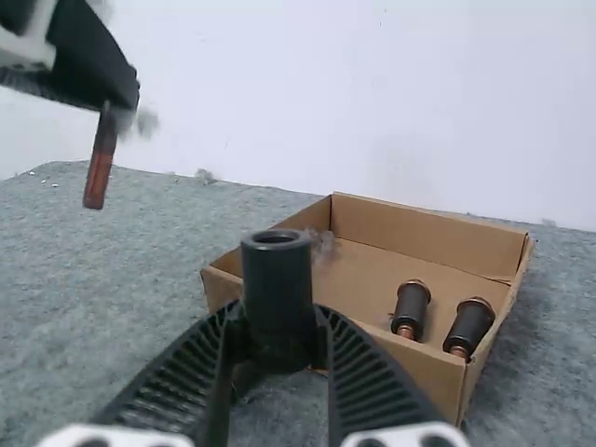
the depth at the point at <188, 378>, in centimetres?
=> Roughly 9 cm.
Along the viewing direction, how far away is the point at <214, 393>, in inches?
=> Somewhere near 3 in.
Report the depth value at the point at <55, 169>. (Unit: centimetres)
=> It's 65 cm away.
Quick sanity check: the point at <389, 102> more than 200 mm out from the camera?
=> yes
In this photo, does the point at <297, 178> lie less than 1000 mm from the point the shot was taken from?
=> yes
